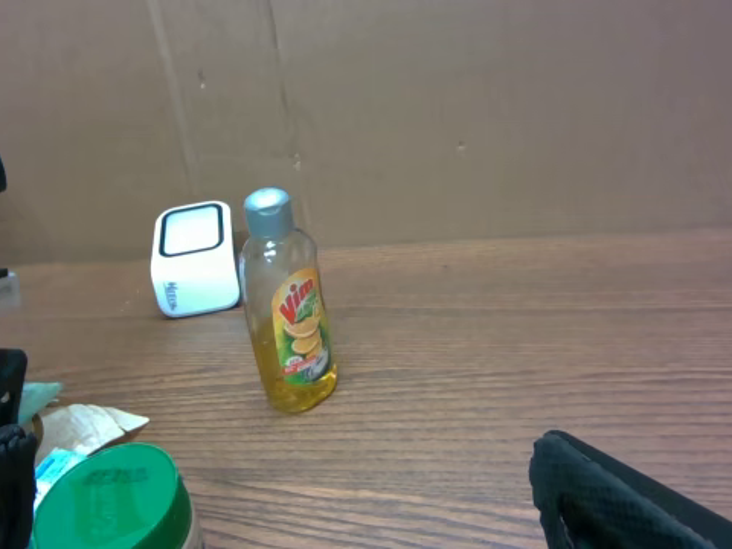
**Question:** What's the minimum gripper opening that fits around the yellow bottle in m?
**Answer:** 0.055 m

**Question:** please estimate depth for the yellow bottle
(Unit: m)
**Answer:** 0.330 m

**Question:** What's the biggest dimension of the yellow bottle in m?
**Answer:** 0.165 m

